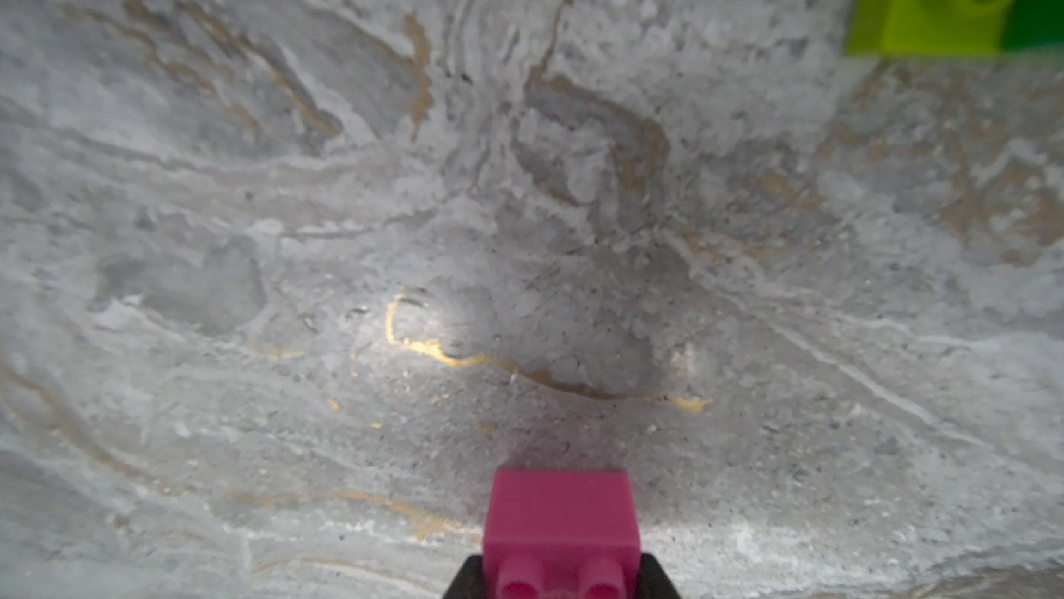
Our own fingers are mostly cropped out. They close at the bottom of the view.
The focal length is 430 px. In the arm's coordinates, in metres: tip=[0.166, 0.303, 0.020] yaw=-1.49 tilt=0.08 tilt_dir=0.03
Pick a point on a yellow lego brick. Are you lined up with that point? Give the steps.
Yellow lego brick: at (926, 10)
Going straight down, the gripper lands at: (567, 581)
Error right in the image ≈ 0.048 m
Error up in the image ≈ 0.100 m
Image right, in the arm's axes = (cos(yaw), sin(yaw)) = (cos(-1.49), sin(-1.49)) = (0.081, -0.997)
Image up, in the arm's axes = (-sin(yaw), cos(yaw)) = (0.997, 0.081)
Move = error right × image right + error up × image up = 0.048 × (0.081, -0.997) + 0.100 × (0.997, 0.081) = (0.104, -0.040) m
New position = tip + move = (0.166, 0.303) + (0.104, -0.040) = (0.270, 0.263) m
Length of the move = √(0.104² + (-0.040)²) = 0.111 m
Lined up (within 0.02 m)? 0.111 ≥ 0.02, so no
